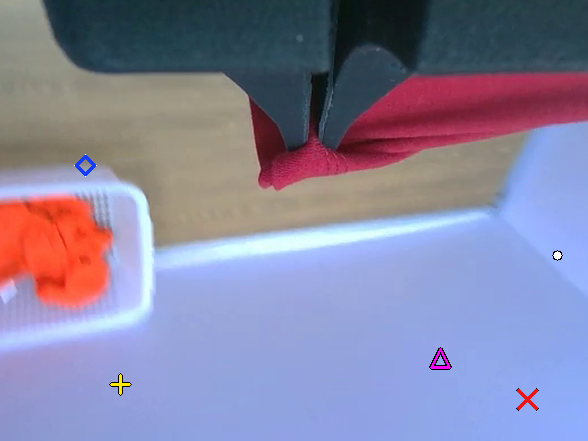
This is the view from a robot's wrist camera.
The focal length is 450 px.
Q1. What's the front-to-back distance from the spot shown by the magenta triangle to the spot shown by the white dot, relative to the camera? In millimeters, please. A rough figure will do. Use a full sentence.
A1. The front-to-back separation from the spot shown by the magenta triangle back to the spot shown by the white dot is 225 mm.

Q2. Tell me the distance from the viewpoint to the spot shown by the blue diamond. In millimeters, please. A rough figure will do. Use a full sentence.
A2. In this image, the depth of the spot shown by the blue diamond is roughly 617 mm.

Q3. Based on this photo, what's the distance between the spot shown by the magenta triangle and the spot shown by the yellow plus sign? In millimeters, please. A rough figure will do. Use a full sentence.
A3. The spot shown by the magenta triangle and the spot shown by the yellow plus sign sit about 504 mm from each other.

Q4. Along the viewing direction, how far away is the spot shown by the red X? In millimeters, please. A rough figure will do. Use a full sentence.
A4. The distance between the lens and the spot shown by the red X is 714 mm.

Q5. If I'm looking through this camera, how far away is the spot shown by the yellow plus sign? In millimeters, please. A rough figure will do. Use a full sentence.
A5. As far as I can tell, the spot shown by the yellow plus sign is 629 mm from the camera.

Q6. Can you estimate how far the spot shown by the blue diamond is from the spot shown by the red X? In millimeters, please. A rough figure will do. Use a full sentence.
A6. Measured point to point, the spot shown by the red X and the spot shown by the blue diamond are 760 mm apart.

